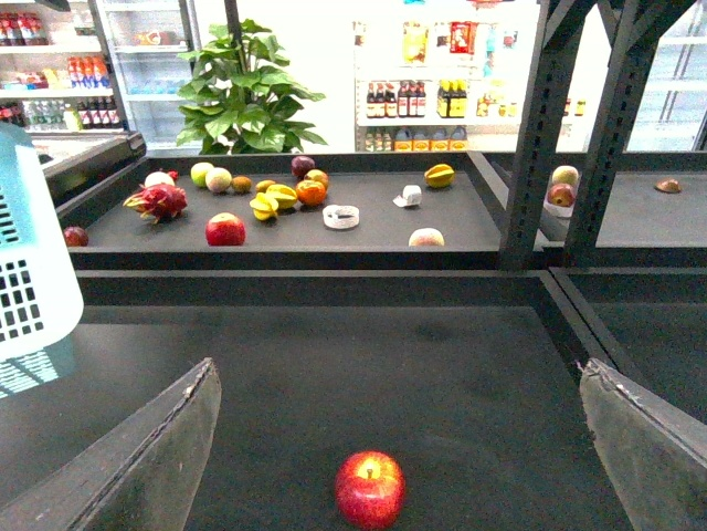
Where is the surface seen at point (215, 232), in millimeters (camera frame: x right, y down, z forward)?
(-322, -88, 1023)

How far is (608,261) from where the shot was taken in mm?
896

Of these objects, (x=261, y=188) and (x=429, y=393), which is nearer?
(x=429, y=393)

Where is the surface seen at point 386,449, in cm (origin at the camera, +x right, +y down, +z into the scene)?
(4.2, 23.4, 57.4)

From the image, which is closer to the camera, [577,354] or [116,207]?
[577,354]

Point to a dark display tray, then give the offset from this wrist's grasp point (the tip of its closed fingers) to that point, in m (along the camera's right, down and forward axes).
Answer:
(366,238), offset (0.022, -0.103, 1.002)

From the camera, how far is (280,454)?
0.570m

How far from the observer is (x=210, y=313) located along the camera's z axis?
83.6 centimetres

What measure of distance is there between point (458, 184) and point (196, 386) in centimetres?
140.8

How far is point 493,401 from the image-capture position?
643 millimetres

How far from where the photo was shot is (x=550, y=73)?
656 millimetres

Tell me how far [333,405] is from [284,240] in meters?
0.552

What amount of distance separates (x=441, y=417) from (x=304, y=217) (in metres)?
0.742

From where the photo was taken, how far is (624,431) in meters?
0.084

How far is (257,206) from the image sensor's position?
121.4 cm

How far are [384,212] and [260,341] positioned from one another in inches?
23.73

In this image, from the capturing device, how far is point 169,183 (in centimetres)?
130.8

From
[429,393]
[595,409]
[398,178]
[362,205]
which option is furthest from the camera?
[398,178]
